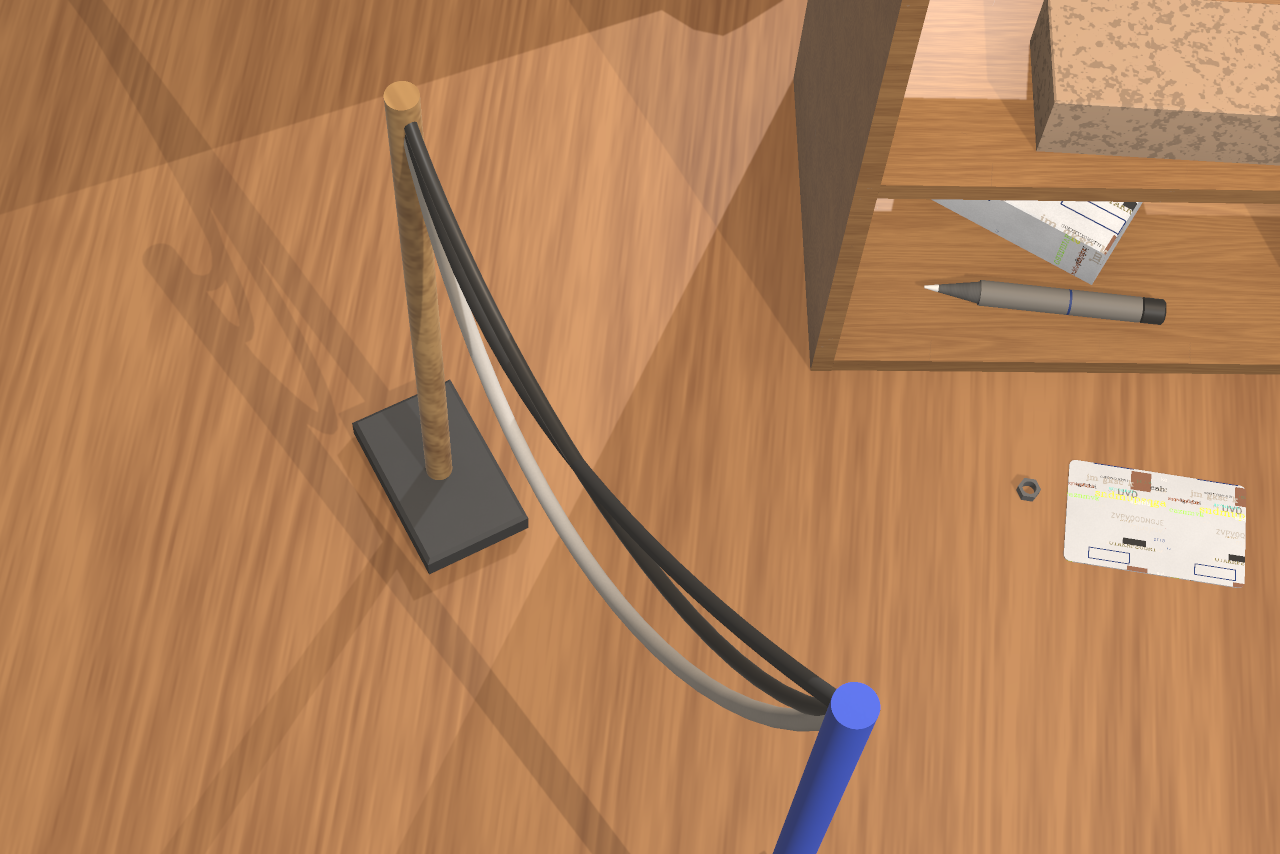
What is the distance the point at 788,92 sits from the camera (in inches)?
42.67

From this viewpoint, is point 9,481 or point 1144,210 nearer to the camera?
point 9,481

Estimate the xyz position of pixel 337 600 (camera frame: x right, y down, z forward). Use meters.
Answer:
(-0.140, 0.080, 0.942)

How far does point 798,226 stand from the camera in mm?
1046

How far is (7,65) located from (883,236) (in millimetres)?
466

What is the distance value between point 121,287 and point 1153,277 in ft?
1.694

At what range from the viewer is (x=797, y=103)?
107.0 cm

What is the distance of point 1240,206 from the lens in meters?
1.051

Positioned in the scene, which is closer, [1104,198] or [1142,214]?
[1104,198]

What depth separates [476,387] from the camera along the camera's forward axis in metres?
0.995

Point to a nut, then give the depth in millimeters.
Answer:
(1032, 485), 982 millimeters

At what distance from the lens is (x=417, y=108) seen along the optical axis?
2.294 feet

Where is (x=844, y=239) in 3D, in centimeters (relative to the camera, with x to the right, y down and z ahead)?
(9.0, -8.3, 90.0)

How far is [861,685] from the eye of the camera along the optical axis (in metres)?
0.522

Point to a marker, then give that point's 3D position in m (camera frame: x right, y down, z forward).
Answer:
[1058,301], at (0.206, -0.062, 1.006)

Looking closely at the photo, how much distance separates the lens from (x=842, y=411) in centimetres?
99.8

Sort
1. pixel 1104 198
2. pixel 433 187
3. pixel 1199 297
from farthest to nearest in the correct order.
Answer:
pixel 1199 297, pixel 1104 198, pixel 433 187

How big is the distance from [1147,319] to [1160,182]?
0.150 metres

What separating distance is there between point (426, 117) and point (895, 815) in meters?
0.433
